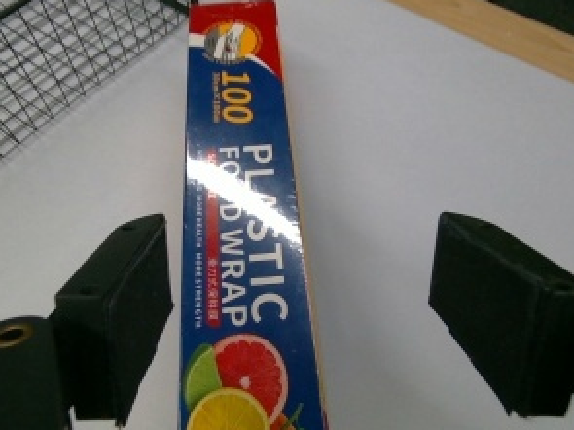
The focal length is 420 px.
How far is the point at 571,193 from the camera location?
25.8 centimetres

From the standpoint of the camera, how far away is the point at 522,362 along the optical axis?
0.074 meters

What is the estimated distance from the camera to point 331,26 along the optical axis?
0.320 metres

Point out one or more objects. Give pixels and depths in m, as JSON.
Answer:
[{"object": "box", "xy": [246, 191], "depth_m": 0.190}]

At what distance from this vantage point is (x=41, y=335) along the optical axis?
62 millimetres

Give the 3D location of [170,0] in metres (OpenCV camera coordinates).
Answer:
(-0.092, -0.170, 0.327)

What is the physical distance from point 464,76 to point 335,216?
0.474 ft

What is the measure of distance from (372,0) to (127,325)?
33.6 cm

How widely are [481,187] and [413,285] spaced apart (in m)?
0.078

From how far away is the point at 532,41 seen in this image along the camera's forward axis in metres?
0.340

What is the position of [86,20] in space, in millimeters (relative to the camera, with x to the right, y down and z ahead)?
(-157, -153, 321)

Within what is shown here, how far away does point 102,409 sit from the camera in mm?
69

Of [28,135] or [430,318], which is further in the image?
[28,135]

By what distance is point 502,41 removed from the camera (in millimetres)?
339

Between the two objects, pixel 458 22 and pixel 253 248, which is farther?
pixel 458 22

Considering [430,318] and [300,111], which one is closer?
[430,318]

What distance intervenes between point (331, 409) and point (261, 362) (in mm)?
67

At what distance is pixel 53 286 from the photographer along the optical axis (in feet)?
0.729
